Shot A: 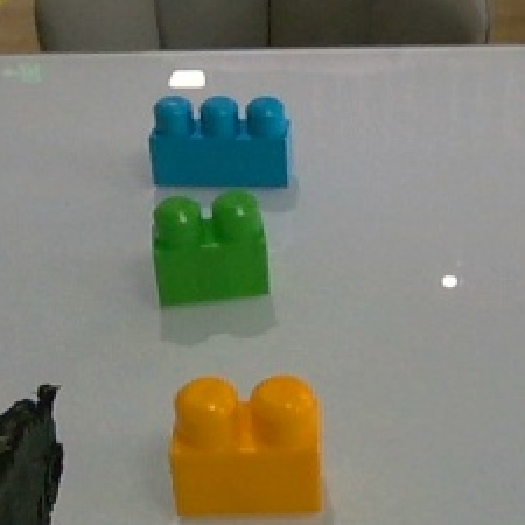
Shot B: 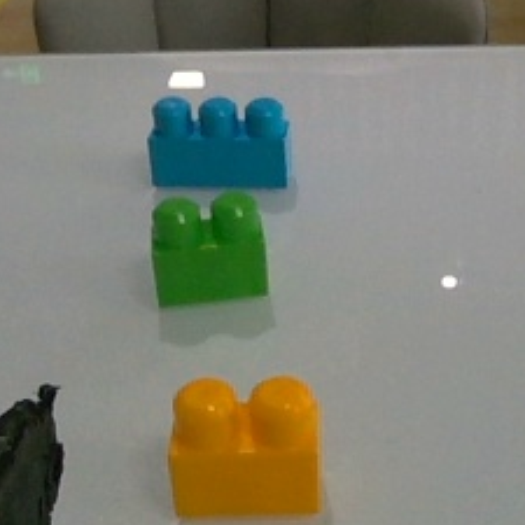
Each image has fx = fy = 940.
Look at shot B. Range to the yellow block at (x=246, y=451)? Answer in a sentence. The camera is 38.2 cm from the yellow block at (x=246, y=451).
